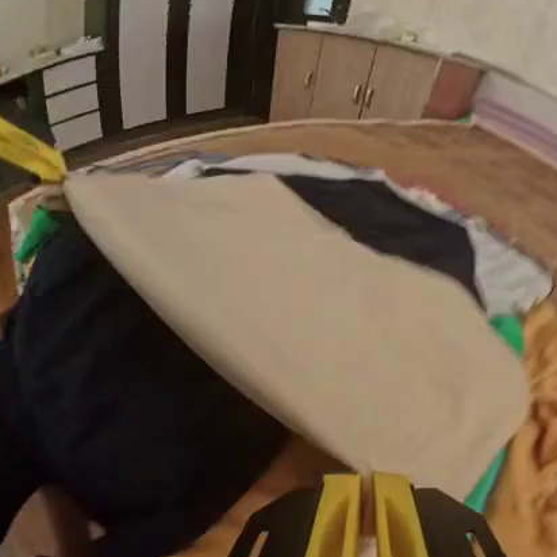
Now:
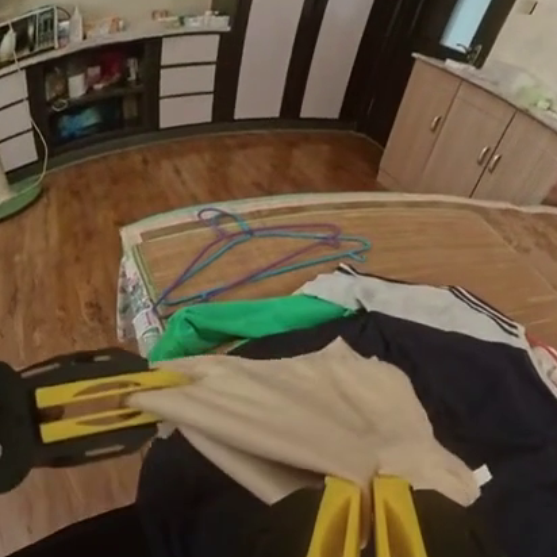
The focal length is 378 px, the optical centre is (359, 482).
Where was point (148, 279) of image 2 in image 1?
[28, 222]
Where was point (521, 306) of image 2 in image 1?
[393, 175]
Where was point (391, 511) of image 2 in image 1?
moved
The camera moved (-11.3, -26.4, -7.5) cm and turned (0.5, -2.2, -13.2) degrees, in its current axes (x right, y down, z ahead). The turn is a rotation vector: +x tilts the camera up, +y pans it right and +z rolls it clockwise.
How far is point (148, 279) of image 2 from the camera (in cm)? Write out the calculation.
In image 1: (28, 222)
Lens distortion: too large to triangulate
Depth ≈ 54.9 cm
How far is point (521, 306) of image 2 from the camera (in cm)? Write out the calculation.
In image 1: (393, 175)
Lens distortion: too large to triangulate
Depth ≈ 81.0 cm
